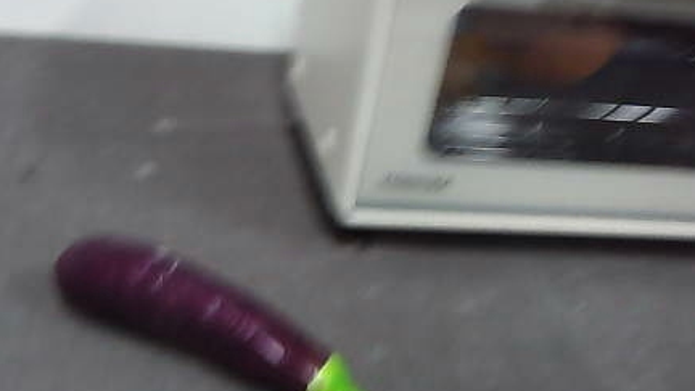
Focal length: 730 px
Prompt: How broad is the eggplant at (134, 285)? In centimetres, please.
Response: 3.5 cm.

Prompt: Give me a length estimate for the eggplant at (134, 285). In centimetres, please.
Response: 15.7 cm.

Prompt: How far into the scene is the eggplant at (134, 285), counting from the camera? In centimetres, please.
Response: 34.3 cm.

